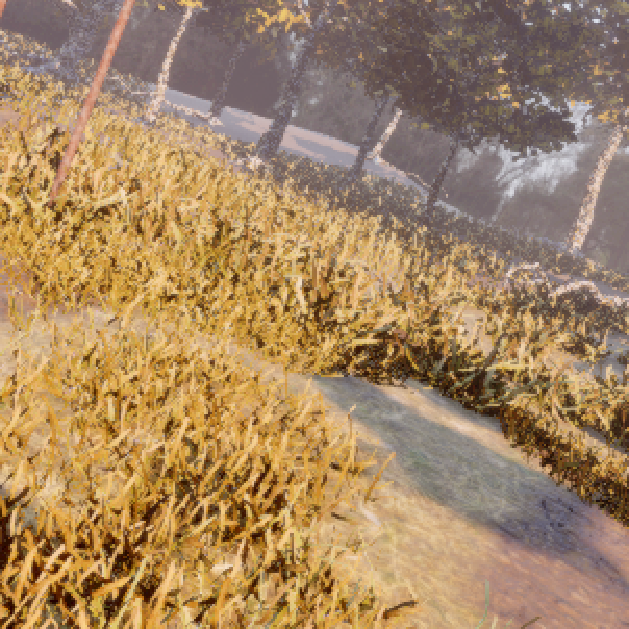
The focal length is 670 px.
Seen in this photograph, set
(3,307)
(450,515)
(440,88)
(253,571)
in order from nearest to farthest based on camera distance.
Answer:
(253,571) < (450,515) < (3,307) < (440,88)

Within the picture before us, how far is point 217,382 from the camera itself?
702 cm

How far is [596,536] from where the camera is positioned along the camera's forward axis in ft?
25.2

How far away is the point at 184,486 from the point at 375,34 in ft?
163

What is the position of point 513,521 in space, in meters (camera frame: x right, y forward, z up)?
(1.97, 7.03, -2.02)

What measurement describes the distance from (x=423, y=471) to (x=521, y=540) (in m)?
1.11

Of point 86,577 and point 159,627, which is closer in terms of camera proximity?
point 159,627

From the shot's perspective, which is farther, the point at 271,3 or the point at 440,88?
the point at 271,3

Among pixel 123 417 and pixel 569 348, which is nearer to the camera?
pixel 123 417

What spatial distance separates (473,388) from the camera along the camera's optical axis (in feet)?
34.7

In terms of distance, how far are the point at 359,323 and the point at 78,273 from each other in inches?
169

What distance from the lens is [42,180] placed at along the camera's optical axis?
11.1 m

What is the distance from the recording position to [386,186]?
74558 mm

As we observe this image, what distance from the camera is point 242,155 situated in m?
54.3

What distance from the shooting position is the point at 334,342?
8.98 m

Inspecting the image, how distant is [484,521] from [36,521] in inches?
166

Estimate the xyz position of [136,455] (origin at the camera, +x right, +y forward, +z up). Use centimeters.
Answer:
(-116, 441, -88)

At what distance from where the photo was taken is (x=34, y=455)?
4.76 metres

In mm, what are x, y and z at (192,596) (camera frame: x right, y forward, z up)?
(-653, 3699, -1466)

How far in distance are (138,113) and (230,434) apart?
60149 millimetres

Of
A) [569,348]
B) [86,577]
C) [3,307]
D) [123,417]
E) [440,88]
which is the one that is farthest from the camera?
[440,88]

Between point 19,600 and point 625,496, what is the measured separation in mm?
7246

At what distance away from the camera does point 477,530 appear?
6456mm
